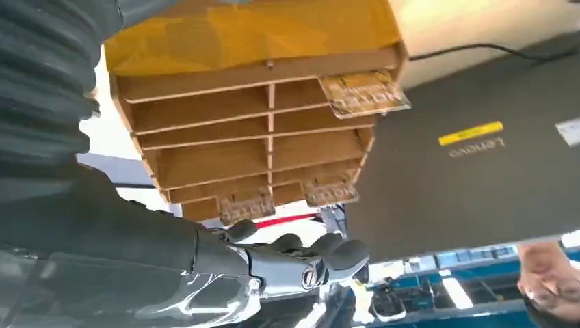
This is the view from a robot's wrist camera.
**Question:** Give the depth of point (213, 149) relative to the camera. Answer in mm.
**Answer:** Estimated at 280 mm.

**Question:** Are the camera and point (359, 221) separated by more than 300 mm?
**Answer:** yes

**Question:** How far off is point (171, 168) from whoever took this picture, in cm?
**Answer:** Looks like 27.2 cm.

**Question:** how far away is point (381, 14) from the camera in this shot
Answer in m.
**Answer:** Maybe 0.221 m.

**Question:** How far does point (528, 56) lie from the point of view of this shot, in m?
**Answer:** 0.388 m from the camera.

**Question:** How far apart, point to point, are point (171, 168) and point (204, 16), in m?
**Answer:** Around 0.138 m, point to point.

